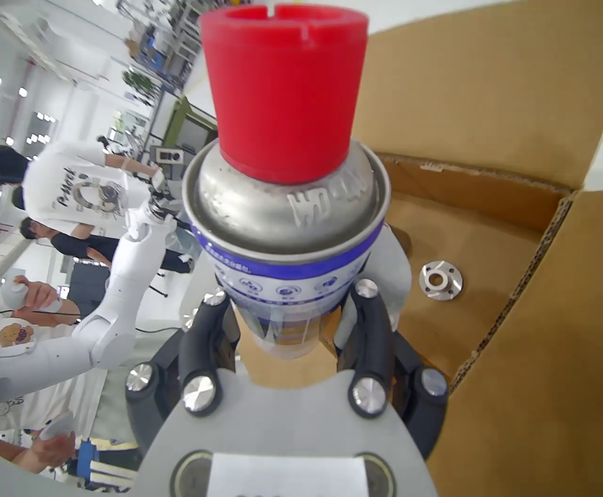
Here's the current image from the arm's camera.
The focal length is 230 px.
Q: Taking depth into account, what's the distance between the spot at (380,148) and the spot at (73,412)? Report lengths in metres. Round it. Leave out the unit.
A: 0.85
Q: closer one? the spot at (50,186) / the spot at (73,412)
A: spot at (73,412)
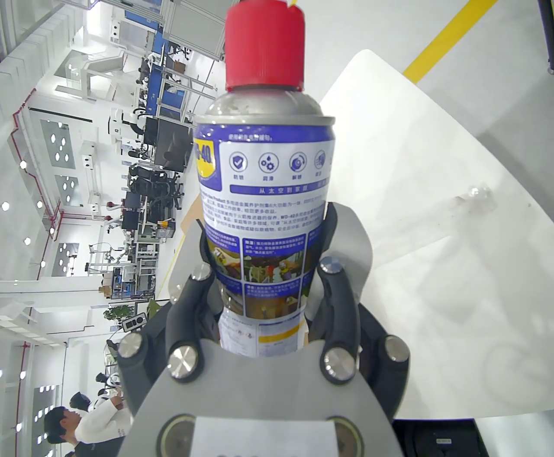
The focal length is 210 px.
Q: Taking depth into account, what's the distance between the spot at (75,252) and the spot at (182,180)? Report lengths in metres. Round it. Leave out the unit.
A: 4.25
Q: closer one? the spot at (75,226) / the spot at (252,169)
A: spot at (252,169)
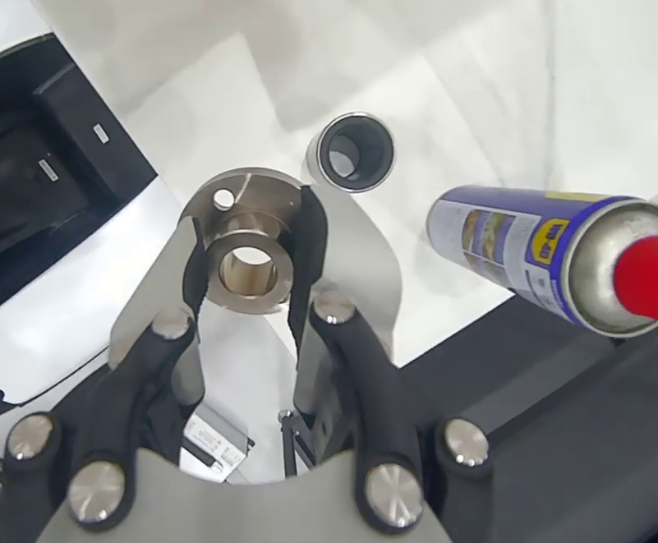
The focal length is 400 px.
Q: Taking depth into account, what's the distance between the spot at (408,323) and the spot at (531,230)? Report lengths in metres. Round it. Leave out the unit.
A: 0.17
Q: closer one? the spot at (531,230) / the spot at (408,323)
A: spot at (531,230)
